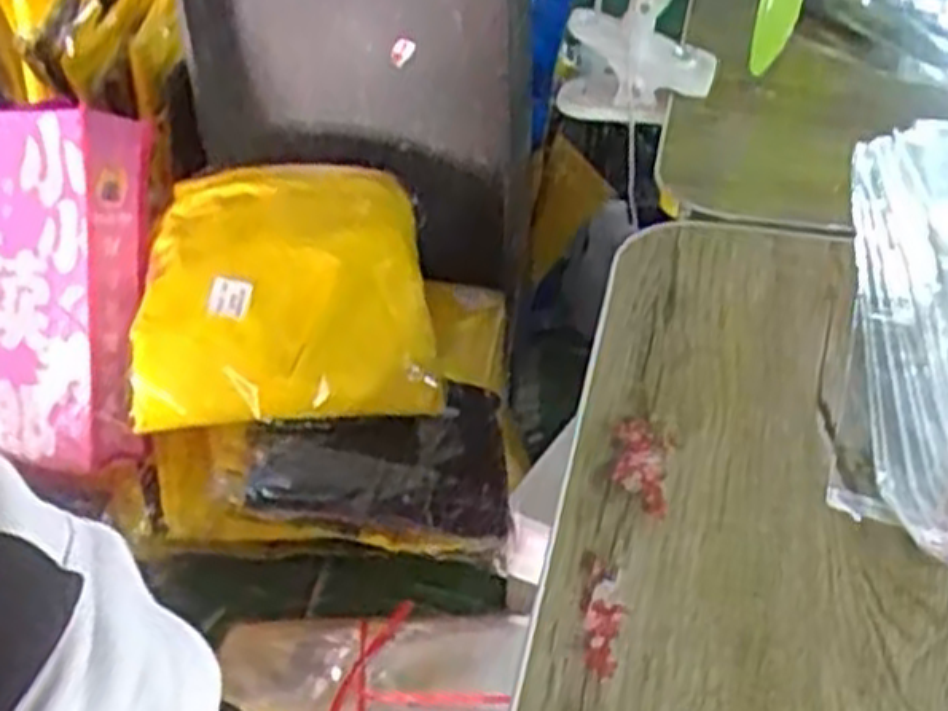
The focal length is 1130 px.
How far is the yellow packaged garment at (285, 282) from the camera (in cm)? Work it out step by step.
Opposite edges: (130, 329), (433, 329)
Real size ≈ 25.5 cm
Apparent size = 433 − 130 = 303 px
Depth = focal length × real size ÷ apparent size = 1130 × 25.5 ÷ 303 = 95.1 cm
